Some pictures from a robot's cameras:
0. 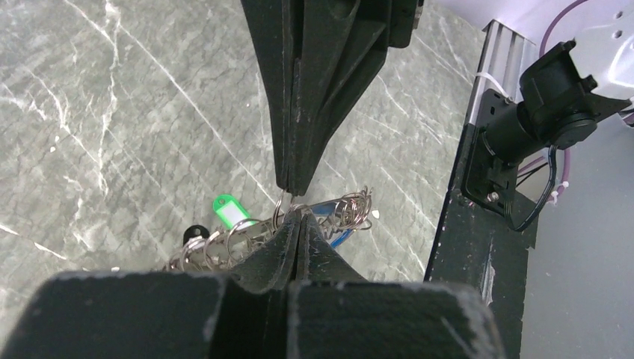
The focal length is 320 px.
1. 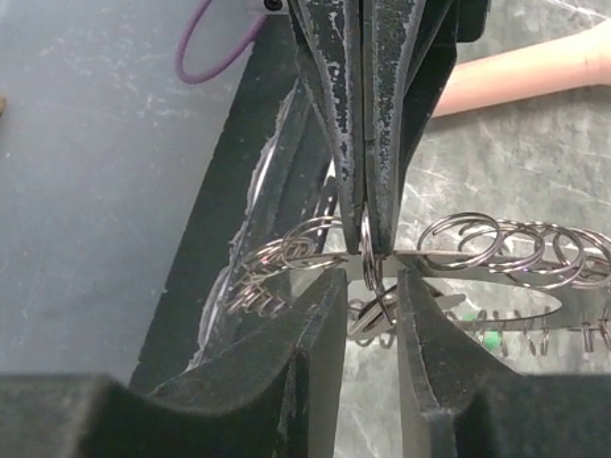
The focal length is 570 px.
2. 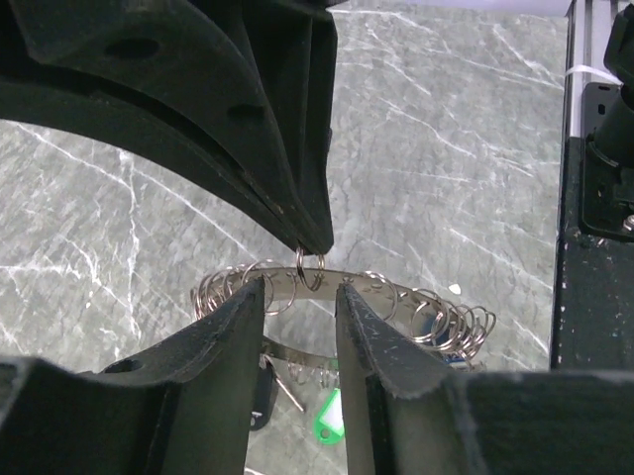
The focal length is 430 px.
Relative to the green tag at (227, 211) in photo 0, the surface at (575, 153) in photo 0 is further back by 7.7in.
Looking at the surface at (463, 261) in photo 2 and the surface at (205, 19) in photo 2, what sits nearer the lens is the surface at (205, 19) in photo 2.
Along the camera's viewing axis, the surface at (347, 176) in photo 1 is 5.3in out.
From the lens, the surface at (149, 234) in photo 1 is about 19.4in away.
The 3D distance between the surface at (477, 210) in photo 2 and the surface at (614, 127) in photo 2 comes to 5.2in.
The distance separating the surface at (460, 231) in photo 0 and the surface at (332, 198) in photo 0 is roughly 6.2in.
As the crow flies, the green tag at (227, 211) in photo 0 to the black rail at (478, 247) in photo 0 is 11.0in.
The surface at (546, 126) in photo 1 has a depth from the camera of 15.0in.
